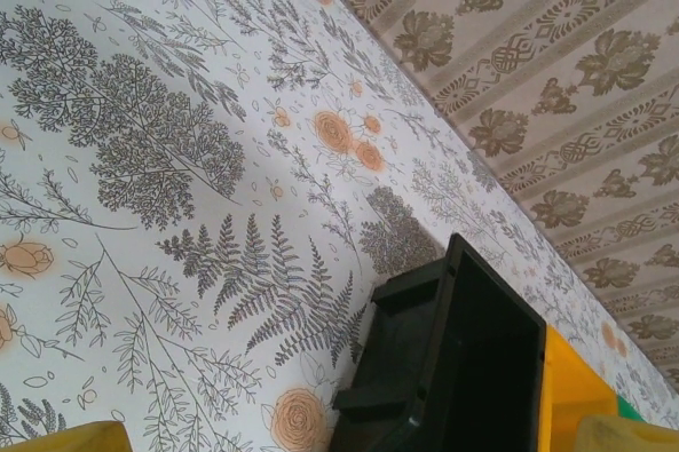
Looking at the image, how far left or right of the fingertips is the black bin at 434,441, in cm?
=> 6.9 centimeters right, roughly.
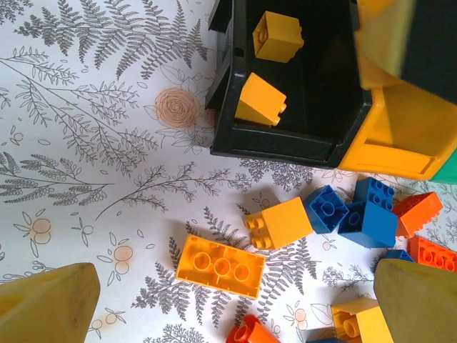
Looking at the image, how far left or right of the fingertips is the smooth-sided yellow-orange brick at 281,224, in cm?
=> 3.8 centimeters right, roughly.
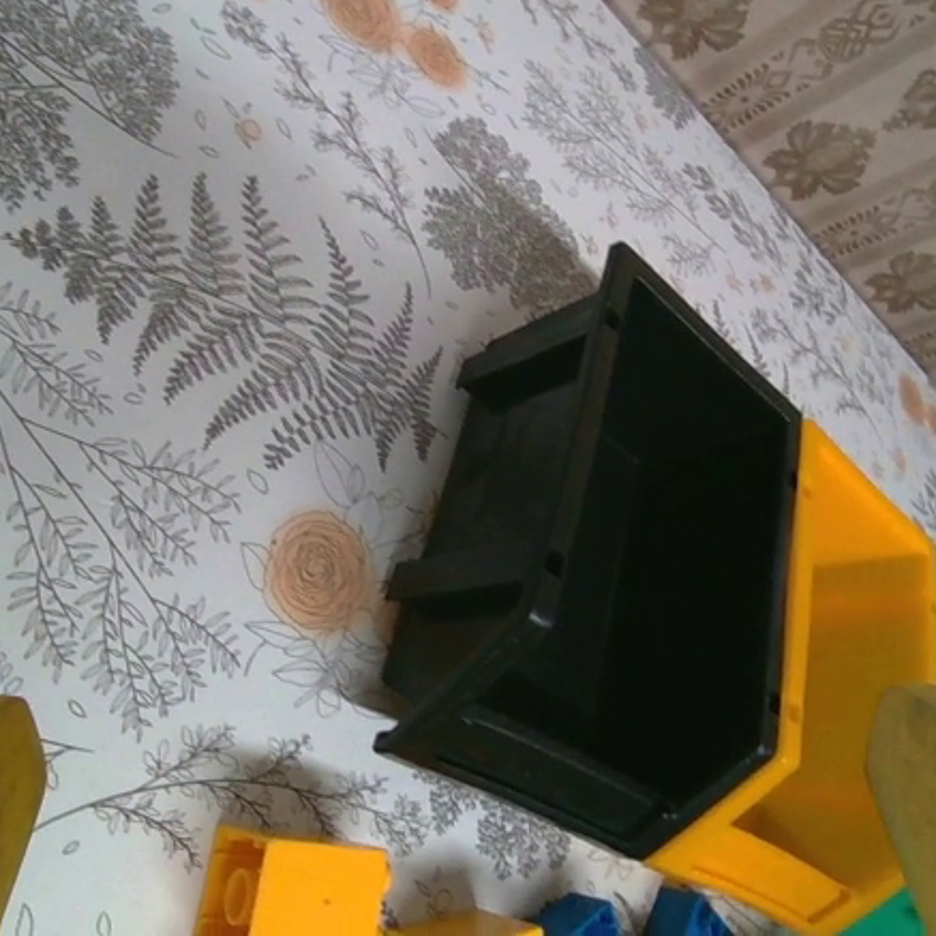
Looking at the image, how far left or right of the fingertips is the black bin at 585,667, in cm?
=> 5.7 centimeters right, roughly.
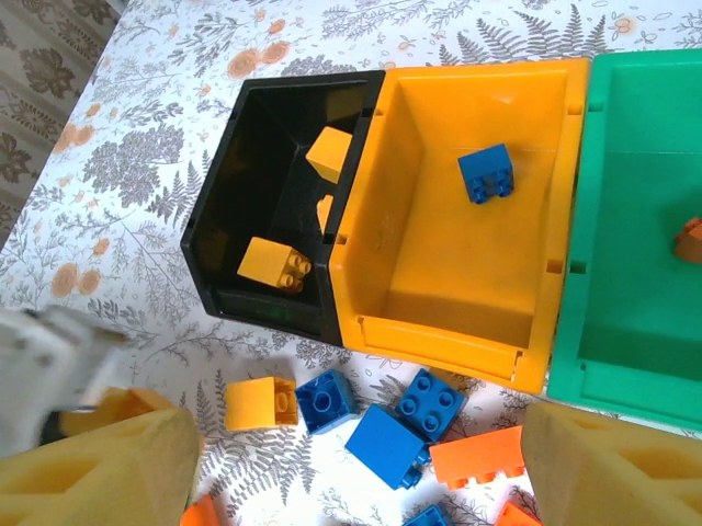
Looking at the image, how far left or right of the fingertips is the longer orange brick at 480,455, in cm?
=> 6.7 centimeters right, roughly.
